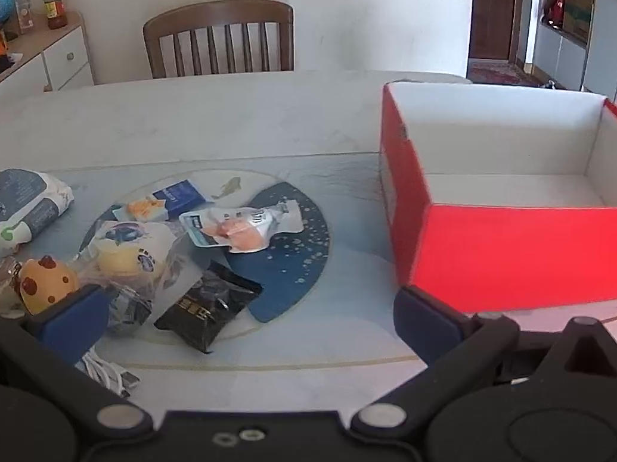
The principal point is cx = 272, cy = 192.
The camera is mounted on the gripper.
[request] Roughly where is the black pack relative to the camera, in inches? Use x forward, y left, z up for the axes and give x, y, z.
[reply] 12.3, 1.4, -3.5
